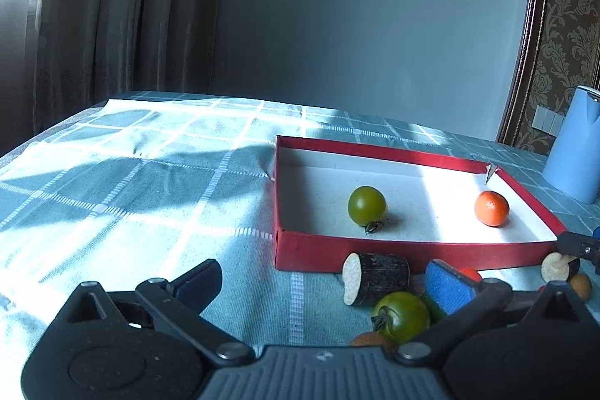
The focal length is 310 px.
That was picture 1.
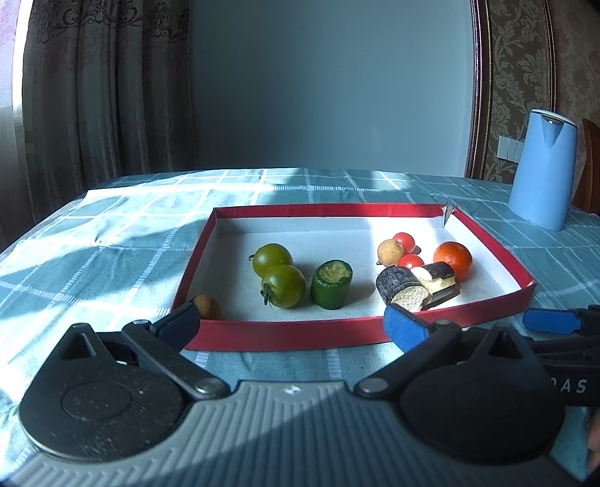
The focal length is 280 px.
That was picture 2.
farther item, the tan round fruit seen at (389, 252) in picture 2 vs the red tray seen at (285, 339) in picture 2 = tan round fruit
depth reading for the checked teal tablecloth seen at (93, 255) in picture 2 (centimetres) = 28.1
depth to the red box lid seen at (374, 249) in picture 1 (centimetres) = 20.6
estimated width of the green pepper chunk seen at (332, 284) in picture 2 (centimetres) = 3.0
